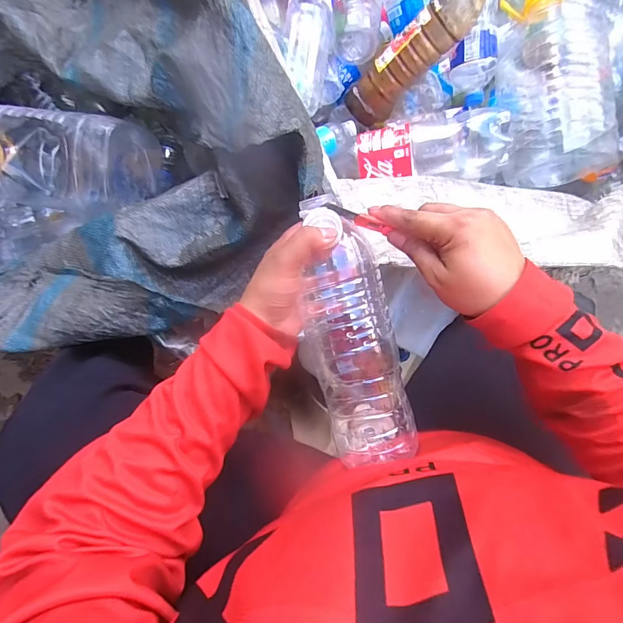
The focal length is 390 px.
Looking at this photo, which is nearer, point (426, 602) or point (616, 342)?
point (426, 602)

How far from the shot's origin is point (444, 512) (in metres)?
0.232

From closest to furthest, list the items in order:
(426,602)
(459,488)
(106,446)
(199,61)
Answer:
(426,602), (459,488), (106,446), (199,61)

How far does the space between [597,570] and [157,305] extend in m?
0.448

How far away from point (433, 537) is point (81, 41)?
83.1 centimetres

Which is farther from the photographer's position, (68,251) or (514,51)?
(514,51)

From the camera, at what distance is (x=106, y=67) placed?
21.26 inches

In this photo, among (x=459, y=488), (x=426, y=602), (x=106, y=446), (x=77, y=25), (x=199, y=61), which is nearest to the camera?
(x=426, y=602)

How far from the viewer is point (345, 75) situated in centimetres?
70.5

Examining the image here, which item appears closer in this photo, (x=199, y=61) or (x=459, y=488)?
(x=459, y=488)

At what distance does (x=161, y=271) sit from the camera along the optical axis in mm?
532

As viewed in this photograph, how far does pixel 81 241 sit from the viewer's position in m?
0.518

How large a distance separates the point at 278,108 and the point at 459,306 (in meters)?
0.275

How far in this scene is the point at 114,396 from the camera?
374 millimetres

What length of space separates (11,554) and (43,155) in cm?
65.9

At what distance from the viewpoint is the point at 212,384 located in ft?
0.935

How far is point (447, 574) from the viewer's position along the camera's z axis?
201mm

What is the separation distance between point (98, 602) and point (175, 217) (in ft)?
1.401

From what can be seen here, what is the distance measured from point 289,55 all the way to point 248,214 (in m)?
0.279

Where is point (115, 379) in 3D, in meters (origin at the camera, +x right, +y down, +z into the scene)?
(-0.202, 0.070, 0.394)

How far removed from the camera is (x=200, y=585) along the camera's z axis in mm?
229

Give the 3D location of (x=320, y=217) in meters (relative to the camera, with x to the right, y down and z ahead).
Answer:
(0.006, -0.074, 0.310)

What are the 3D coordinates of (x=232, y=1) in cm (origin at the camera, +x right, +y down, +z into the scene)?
(-9.1, -35.2, 44.5)
